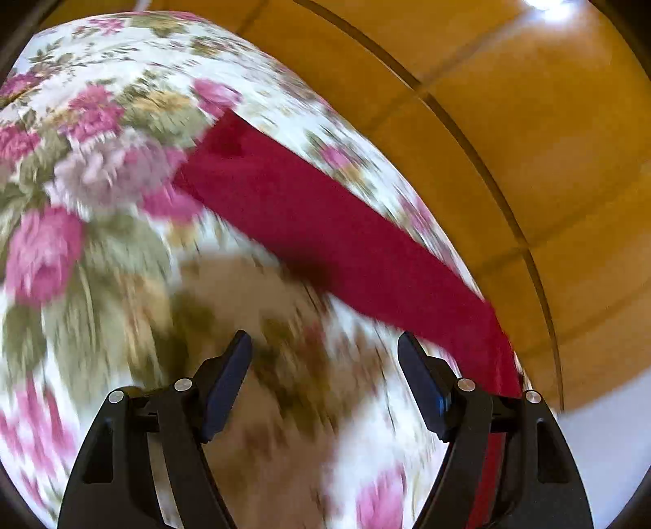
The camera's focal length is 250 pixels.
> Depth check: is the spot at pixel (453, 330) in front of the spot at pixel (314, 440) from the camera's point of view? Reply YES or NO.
NO
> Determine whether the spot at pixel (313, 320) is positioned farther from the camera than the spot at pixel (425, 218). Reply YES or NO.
NO
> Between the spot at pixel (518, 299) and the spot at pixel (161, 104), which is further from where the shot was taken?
The spot at pixel (518, 299)
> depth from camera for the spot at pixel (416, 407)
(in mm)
About 193 millimetres
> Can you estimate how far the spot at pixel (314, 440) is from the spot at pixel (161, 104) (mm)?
About 273 millimetres
